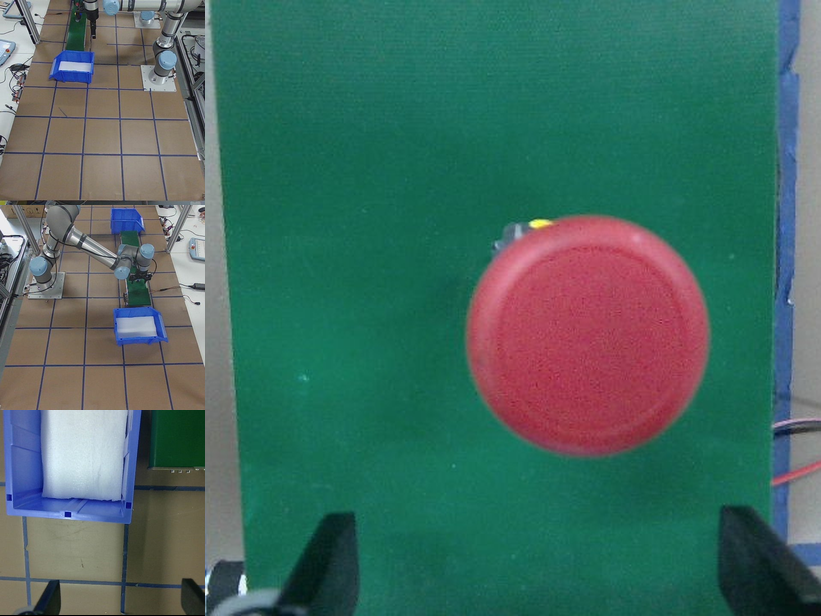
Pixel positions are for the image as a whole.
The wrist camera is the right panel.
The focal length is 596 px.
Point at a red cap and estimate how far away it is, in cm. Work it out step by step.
Pixel: (587, 337)
Edge pixels: (468, 335), (708, 335)
Span in pixels = 708 − 468 = 240 px
Physical span ≈ 6.3 cm
Depth = focal length × physical span / span in pixels = 596 × 6.3 / 240 = 15.6 cm
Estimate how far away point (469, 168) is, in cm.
16.0
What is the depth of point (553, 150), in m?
0.161
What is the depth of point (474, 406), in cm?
16.5
